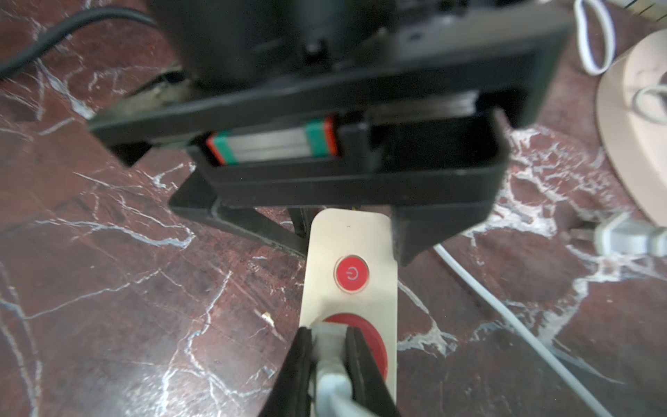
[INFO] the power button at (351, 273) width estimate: 1.6 cm
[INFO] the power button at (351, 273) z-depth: 11.3 cm
